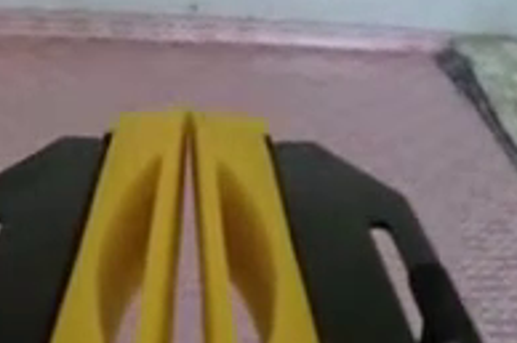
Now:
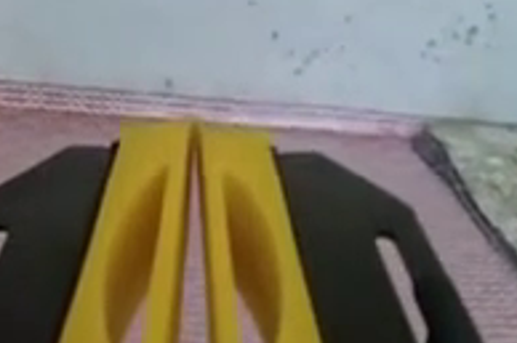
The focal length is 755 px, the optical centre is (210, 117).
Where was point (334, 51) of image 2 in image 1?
out of view
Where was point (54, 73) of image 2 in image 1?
out of view
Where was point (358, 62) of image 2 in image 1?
out of view
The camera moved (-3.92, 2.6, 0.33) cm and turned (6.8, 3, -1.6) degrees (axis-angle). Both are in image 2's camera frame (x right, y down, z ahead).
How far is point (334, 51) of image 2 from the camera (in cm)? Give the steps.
Same point in image 1: out of view, so can't triangulate
Depth ≈ 195.4 cm
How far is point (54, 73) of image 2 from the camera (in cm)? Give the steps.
Same point in image 1: out of view, so can't triangulate
Depth ≈ 196.3 cm
